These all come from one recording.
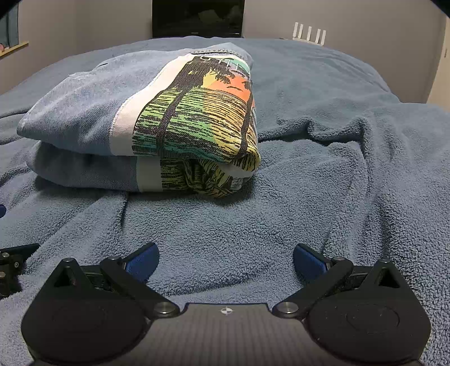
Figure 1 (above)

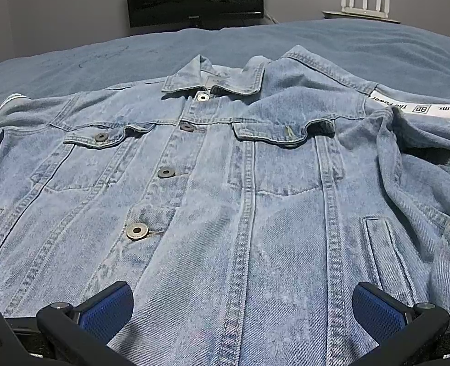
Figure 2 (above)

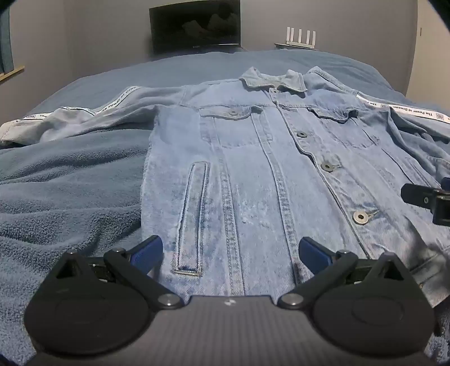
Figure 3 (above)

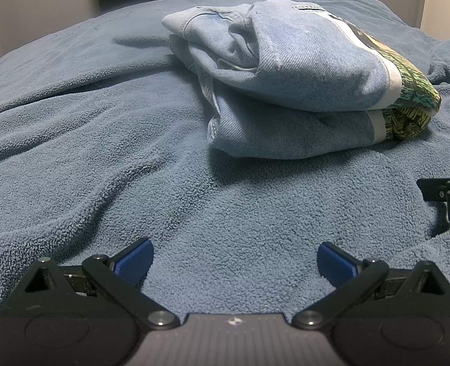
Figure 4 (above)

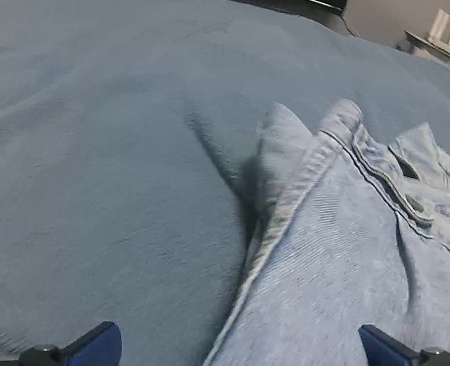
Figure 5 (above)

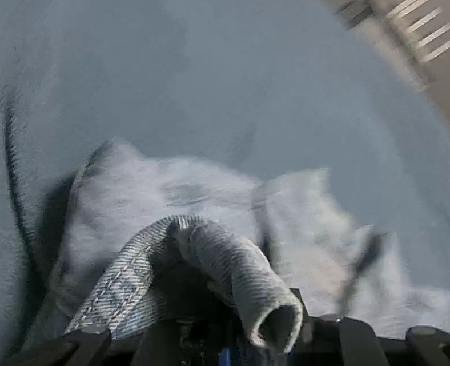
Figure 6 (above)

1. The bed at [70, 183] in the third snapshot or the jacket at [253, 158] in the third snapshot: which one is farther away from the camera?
the jacket
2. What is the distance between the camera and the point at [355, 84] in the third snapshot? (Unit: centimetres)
63.7 cm
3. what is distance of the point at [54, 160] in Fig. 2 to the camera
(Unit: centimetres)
33.9 cm
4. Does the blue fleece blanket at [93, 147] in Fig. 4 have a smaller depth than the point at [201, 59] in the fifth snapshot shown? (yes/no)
yes
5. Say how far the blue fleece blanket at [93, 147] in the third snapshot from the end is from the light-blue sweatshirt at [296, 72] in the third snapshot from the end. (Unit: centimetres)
18.5 cm
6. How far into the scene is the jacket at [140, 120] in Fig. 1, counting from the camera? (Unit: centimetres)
13.9 cm
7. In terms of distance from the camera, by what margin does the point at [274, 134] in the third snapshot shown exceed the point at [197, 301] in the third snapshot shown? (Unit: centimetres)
26.7 cm
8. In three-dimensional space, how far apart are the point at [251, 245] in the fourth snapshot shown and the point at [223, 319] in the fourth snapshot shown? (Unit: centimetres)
10.3 cm
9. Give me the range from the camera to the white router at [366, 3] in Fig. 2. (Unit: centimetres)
178.7 cm
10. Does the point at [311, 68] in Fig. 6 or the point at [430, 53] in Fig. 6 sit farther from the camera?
the point at [430, 53] in Fig. 6
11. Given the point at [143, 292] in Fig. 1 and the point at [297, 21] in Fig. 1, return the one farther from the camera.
the point at [297, 21] in Fig. 1
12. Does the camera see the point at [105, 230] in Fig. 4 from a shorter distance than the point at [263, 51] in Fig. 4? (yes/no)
no
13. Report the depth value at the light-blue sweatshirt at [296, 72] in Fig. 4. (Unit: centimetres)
14.1 cm
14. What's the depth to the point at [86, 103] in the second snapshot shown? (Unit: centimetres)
45.5 cm
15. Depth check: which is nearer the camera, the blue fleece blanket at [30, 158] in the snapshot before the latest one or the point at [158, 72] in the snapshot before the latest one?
the blue fleece blanket at [30, 158] in the snapshot before the latest one
